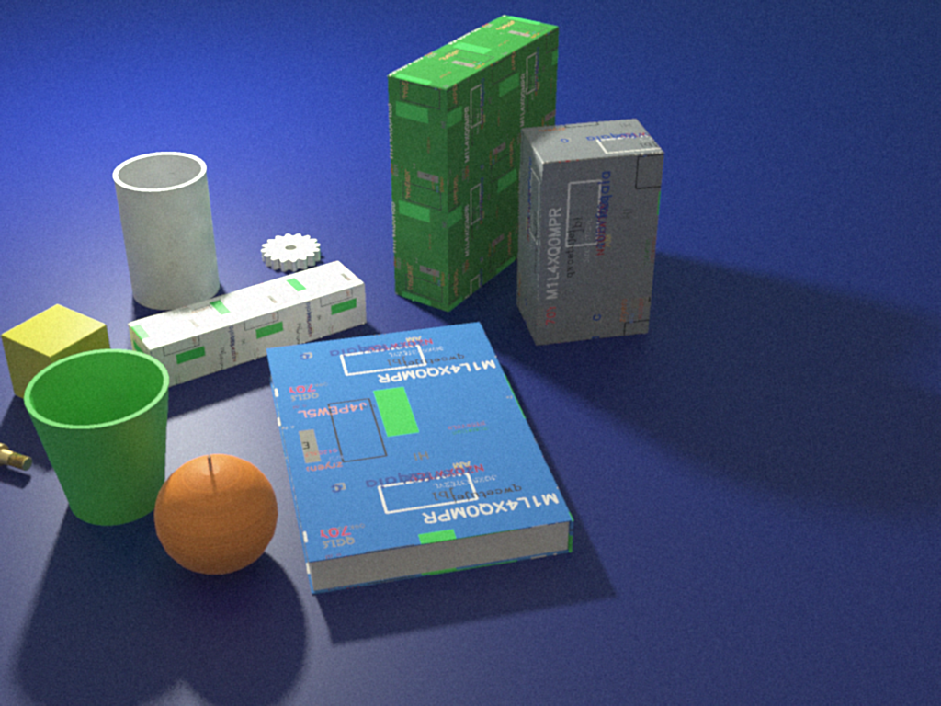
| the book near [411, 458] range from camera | 85.8 centimeters. |
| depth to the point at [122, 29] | 166.1 centimeters. |
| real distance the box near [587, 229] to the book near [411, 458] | 24.1 centimeters. |
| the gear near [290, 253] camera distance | 113.3 centimeters. |
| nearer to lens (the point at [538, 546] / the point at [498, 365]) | The point at [538, 546]. |
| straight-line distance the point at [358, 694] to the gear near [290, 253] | 50.8 centimeters. |
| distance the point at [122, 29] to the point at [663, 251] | 86.5 centimeters. |
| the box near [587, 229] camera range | 97.7 centimeters. |
